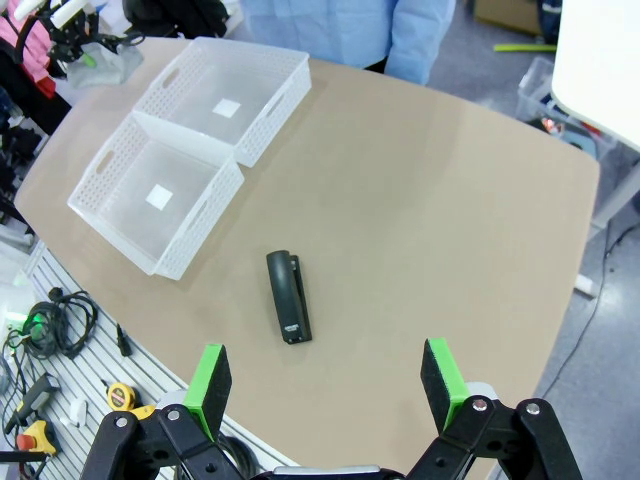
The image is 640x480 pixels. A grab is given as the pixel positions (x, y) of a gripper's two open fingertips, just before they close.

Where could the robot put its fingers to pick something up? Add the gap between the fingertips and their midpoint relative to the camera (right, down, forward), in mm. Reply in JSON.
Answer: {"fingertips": [[272, 302], [310, 293]], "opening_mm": 52, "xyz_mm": [-38, 66, 463]}

